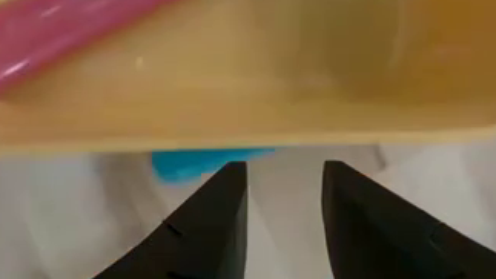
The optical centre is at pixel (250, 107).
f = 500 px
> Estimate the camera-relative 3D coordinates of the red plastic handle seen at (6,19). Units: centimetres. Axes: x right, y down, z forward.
[-8.6, -3.0, 17.8]
